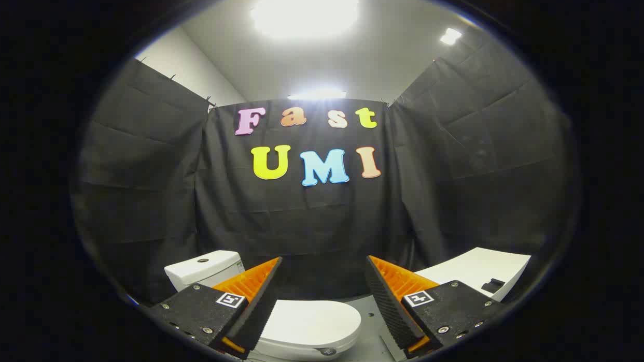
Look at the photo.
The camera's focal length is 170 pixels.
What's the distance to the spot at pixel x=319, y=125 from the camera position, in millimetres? Around 1499 mm.
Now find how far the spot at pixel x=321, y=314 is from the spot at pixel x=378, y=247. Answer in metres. Around 0.775 m.
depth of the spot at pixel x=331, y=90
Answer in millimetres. Around 3284 mm.
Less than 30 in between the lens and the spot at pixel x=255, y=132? No.
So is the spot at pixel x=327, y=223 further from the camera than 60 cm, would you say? Yes.
